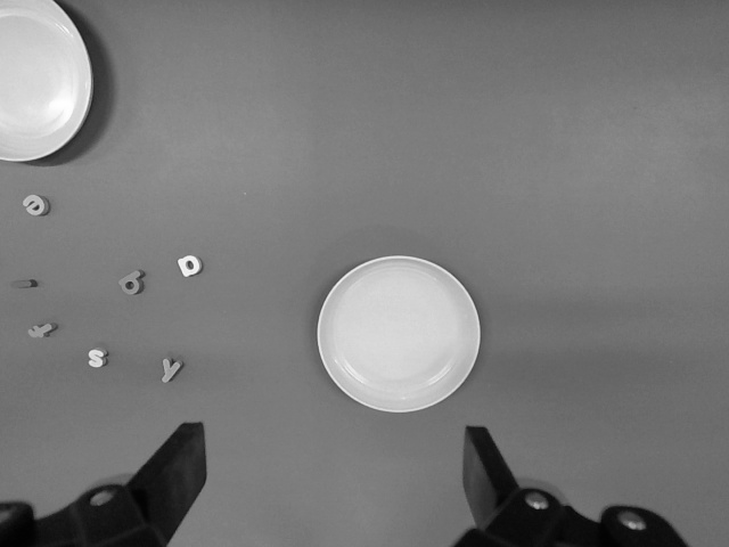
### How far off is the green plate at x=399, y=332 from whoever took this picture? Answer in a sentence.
The green plate at x=399, y=332 appears at a camera distance of 56 cm.

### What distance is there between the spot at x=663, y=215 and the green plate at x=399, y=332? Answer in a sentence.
The vector from the spot at x=663, y=215 to the green plate at x=399, y=332 has a length of 35 cm.

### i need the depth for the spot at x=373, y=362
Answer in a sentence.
From the lens, the spot at x=373, y=362 is about 57 cm away.

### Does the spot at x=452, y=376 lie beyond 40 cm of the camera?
yes

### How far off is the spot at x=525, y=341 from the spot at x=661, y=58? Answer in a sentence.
The spot at x=661, y=58 and the spot at x=525, y=341 are 36 cm apart.

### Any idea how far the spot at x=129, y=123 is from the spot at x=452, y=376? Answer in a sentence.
The distance from the spot at x=129, y=123 to the spot at x=452, y=376 is 51 cm.

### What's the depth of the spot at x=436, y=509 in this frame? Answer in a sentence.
In camera coordinates, the spot at x=436, y=509 has a depth of 60 cm.

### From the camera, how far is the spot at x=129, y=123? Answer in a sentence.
The distance from the camera to the spot at x=129, y=123 is 54 cm.

